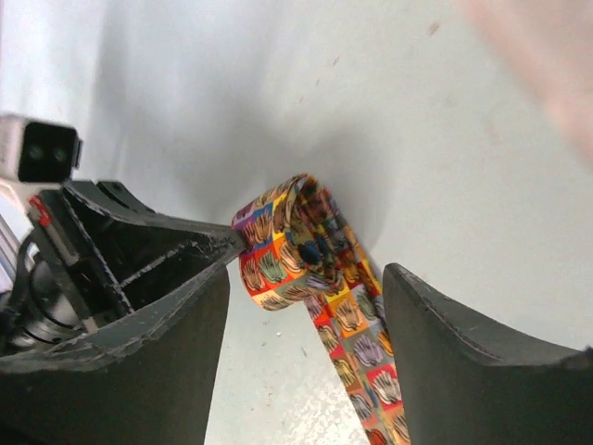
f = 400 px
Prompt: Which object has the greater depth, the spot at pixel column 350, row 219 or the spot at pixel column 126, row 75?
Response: For the spot at pixel column 350, row 219 versus the spot at pixel column 126, row 75, the deeper object is the spot at pixel column 126, row 75.

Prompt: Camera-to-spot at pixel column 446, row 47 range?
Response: The depth of the spot at pixel column 446, row 47 is 7.5 in.

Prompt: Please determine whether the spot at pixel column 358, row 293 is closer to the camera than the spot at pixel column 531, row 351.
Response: no

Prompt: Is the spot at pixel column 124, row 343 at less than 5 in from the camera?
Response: yes

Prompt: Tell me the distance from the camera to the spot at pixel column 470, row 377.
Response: From the viewpoint of this photo, the spot at pixel column 470, row 377 is 2.7 in away.

